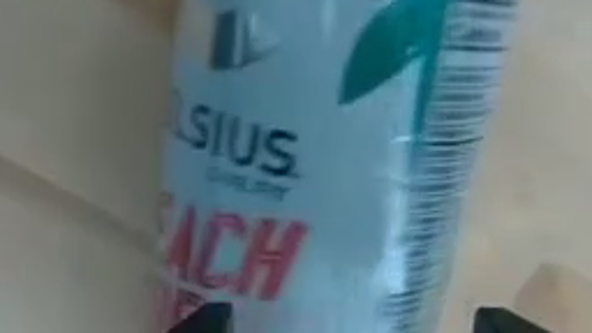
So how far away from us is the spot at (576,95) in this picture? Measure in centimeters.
17.0
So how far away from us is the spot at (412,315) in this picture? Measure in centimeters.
12.8
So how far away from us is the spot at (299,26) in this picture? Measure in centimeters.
10.9
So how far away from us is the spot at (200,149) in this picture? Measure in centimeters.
12.0
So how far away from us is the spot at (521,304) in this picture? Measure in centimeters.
18.5
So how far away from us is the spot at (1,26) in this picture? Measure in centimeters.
16.5
